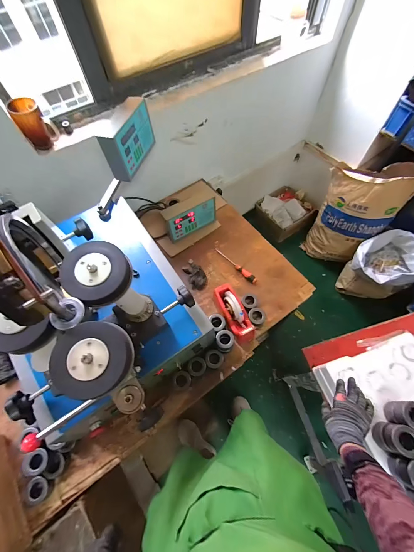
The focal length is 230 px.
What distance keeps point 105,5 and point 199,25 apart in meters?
0.30

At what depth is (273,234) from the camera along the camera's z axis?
1.70 metres

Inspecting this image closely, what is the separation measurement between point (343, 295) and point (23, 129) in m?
1.75

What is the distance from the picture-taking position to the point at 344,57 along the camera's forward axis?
110.3cm

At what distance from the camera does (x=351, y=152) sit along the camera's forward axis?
4.274ft

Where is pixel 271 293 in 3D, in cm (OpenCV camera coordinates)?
(25.0, 6.6, 90.1)

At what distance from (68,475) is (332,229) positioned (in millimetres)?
1616

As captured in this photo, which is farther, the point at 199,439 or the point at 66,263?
the point at 199,439

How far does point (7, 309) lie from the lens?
0.35 m

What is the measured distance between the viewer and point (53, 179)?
81.5 centimetres

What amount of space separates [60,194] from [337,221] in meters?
1.40

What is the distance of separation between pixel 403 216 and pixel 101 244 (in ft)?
5.56

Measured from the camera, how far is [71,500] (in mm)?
650

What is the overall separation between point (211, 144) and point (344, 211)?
2.649 feet

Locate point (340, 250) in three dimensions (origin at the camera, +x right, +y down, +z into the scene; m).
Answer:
(0.843, -0.159, 1.476)

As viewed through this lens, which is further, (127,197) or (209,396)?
(209,396)

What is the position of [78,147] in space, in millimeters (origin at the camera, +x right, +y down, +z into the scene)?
(-451, -449, 820)

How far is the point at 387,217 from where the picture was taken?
4.117ft

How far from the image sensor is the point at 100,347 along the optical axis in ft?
1.41

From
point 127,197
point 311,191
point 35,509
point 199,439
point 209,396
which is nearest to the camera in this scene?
point 35,509

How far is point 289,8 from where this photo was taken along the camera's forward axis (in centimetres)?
105.5

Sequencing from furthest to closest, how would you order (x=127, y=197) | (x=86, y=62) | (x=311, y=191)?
(x=311, y=191)
(x=127, y=197)
(x=86, y=62)
